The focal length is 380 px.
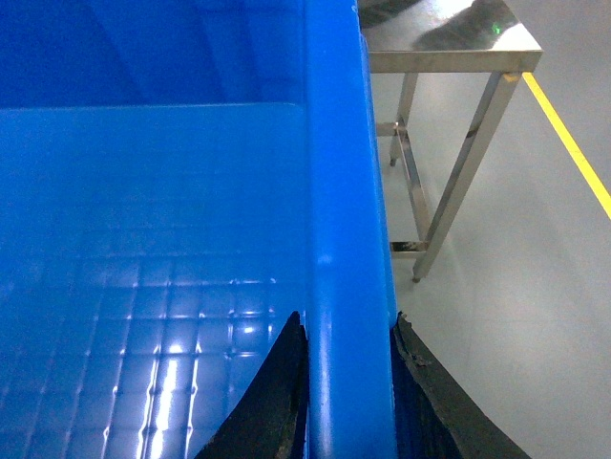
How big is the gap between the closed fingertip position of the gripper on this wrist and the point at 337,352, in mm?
26

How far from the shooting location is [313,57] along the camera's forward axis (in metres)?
0.104

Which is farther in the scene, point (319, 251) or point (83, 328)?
point (83, 328)

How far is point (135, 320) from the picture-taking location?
23.4cm

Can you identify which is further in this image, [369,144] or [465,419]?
[369,144]

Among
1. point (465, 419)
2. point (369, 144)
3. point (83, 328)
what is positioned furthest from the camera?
point (83, 328)

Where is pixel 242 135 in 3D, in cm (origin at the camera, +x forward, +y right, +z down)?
(28.1, -5.1, -7.5)

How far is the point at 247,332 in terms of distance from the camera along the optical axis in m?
0.227

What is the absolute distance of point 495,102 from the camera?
77.5 cm

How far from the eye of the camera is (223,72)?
0.266 m

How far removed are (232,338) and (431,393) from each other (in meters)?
0.174

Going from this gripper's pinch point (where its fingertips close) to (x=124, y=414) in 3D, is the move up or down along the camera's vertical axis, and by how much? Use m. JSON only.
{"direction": "down", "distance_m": 0.075}

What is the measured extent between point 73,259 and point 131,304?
0.176ft

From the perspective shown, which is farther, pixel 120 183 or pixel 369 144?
pixel 120 183

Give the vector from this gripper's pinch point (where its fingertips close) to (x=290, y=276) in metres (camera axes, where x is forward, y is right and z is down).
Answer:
(0.139, -0.023, 0.002)

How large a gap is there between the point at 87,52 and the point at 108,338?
18.5cm

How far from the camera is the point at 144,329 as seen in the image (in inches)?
9.09

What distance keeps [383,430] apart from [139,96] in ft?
0.964

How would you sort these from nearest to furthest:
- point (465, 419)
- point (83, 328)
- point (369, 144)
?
1. point (465, 419)
2. point (369, 144)
3. point (83, 328)

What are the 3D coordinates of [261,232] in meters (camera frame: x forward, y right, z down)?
(0.253, -0.034, -0.003)

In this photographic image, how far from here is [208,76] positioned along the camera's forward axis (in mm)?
270

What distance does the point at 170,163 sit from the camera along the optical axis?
27.7 centimetres

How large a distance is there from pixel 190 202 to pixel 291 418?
22.3 centimetres

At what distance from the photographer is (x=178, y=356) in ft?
0.725

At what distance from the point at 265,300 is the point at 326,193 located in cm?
15.7

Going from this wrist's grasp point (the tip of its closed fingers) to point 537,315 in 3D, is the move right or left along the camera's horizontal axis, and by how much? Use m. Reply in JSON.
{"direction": "right", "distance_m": 0.597}

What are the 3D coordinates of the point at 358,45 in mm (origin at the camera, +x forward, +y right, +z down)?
(107, 13, -54)
